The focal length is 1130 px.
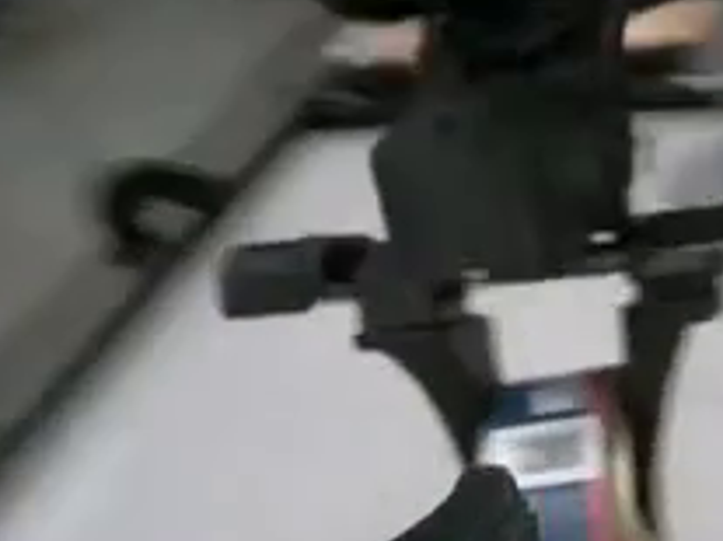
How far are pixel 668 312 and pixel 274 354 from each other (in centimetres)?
36.1

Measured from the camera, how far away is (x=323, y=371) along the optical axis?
2.021 ft

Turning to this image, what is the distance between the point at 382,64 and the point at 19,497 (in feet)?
1.439

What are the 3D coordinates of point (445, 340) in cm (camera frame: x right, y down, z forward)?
(2.4, 2.0, 32.5)

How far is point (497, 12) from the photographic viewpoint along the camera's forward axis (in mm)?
289

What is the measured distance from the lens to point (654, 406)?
0.318 metres

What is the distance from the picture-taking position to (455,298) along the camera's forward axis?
1.067ft

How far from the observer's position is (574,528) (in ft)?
0.984

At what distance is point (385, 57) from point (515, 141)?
64.3 cm

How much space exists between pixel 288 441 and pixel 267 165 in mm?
294

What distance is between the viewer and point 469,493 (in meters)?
0.102

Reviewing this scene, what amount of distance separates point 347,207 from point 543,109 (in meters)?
0.474

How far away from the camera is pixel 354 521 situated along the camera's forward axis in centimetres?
51.2

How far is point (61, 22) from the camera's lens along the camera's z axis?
4239 millimetres

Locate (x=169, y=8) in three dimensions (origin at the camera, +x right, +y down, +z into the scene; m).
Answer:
(-0.593, -0.860, 4.077)

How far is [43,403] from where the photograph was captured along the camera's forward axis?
2.142ft

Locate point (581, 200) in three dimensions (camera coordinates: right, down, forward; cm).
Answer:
(5.6, -1.8, 28.6)
